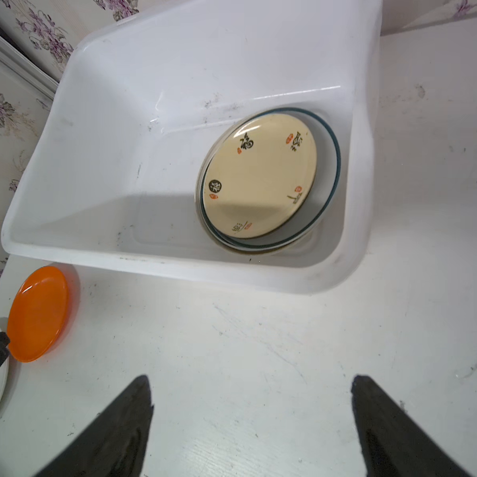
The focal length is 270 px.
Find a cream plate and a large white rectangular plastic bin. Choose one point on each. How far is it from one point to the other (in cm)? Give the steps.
Cream plate: at (261, 171), depth ≈ 33.3 cm
Large white rectangular plastic bin: at (165, 76), depth ≈ 40.4 cm
Offset in the image plane ≈ 20.5 cm
Depth offset = 40.4 - 33.3 = 7.1 cm
Total distance = √(offset in the image plane² + depth offset²) = √(20.5² + 7.1²) = 21.7 cm
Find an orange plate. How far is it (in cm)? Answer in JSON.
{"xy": [41, 302], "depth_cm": 47.9}
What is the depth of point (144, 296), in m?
0.404
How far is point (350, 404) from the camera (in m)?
0.266
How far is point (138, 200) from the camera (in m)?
0.467
